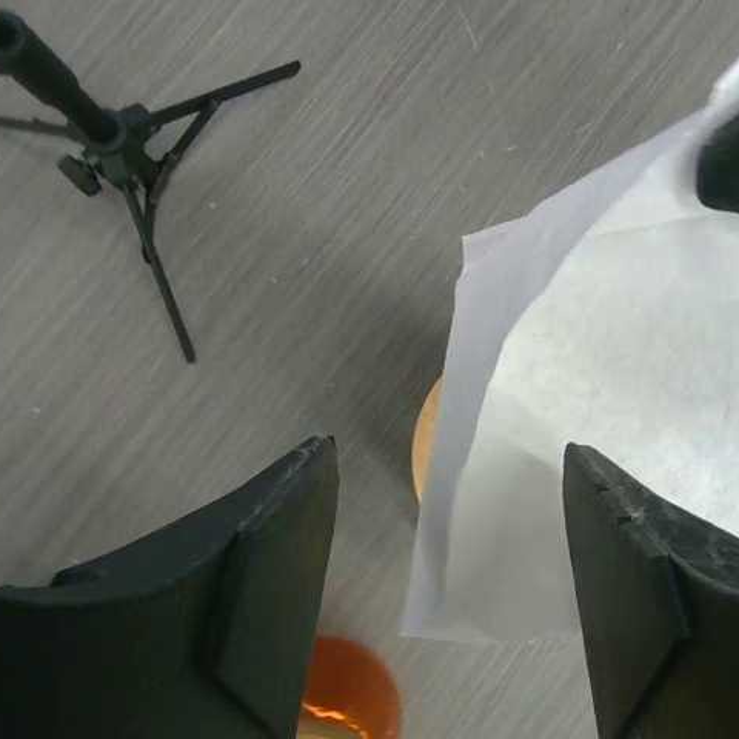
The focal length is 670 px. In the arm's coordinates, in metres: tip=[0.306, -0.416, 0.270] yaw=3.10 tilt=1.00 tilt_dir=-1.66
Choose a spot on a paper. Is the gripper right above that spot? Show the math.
Paper: pixel (692, 319)
Where the gripper would land: (447, 453)
Gap right in the picture ≈ 0.050 m
Gap up in the picture ≈ 0.027 m
Picture right, in the arm's axes = (cos(yaw), sin(yaw)) = (cos(3.10), sin(3.10)) = (-0.999, 0.042)
Picture up, in the arm's axes = (-sin(yaw), cos(yaw)) = (-0.042, -0.999)
Move = gap right × picture right + gap up × picture up = 0.050 × (-0.999, 0.042) + 0.027 × (-0.042, -0.999) = (-0.051, -0.025) m
Goal = tip + move = (0.306, -0.416) + (-0.051, -0.025) = (0.255, -0.441) m
Distance to move = √((-0.051)² + (-0.025)²) = 0.057 m
Lined up (within 0.02 m)? 0.057 ≥ 0.02, so no
